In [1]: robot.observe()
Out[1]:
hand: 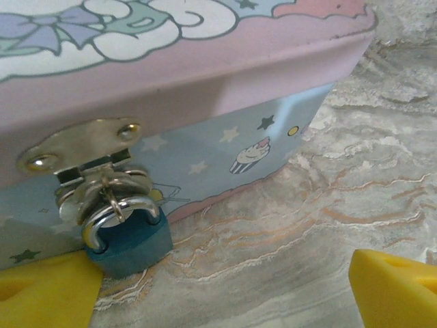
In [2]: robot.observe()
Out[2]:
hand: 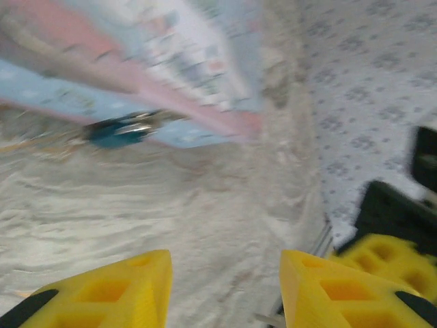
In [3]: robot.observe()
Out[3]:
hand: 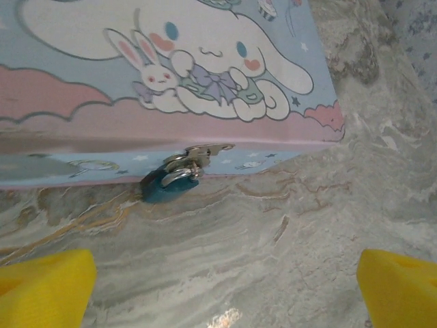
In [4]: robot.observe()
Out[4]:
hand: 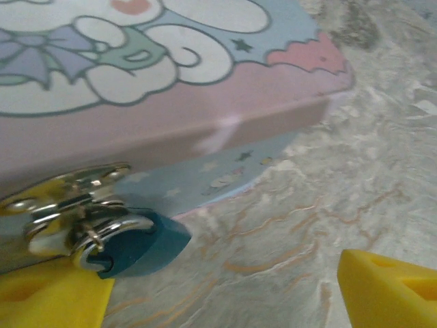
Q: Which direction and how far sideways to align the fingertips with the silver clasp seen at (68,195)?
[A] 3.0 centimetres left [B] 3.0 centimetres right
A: A
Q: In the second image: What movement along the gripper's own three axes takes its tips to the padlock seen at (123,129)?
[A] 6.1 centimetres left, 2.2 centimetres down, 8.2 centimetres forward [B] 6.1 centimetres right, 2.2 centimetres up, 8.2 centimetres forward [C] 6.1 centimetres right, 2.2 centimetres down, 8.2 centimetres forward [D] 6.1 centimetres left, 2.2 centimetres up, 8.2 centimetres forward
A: D
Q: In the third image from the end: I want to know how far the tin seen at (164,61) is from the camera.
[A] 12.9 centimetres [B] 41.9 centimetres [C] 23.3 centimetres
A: A
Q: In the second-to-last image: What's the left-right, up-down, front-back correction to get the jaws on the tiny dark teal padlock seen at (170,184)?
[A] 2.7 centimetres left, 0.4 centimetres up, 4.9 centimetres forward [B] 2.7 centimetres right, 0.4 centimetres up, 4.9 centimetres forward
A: A
